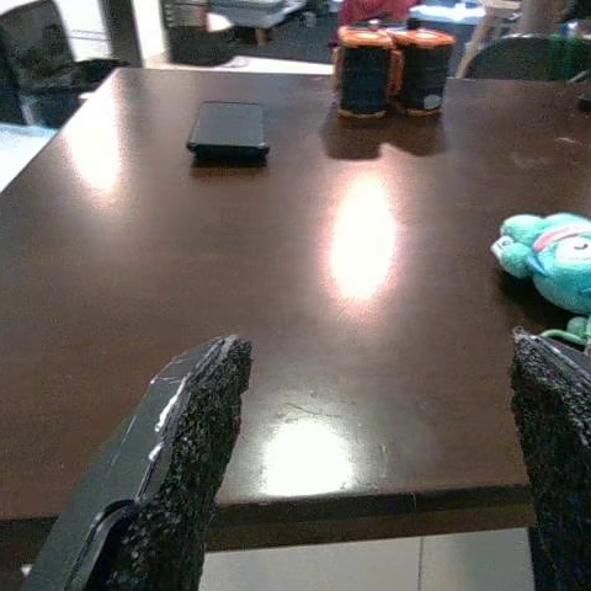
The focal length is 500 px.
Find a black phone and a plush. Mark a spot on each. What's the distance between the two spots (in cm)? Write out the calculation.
Black phone: at (228, 132), depth ~ 47.7 cm
Plush: at (581, 270), depth ~ 27.0 cm
Offset across the image ~ 27.1 cm
Depth offset = 47.7 - 27.0 = 20.7 cm
Distance = sqrt(offset across the image**2 + depth offset**2) = sqrt(27.1**2 + 20.7**2) = 34.1 cm
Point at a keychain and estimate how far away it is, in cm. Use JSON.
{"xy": [586, 339], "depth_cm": 26.3}
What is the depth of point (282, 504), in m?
0.19
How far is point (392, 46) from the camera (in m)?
0.55
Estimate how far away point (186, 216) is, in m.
0.37
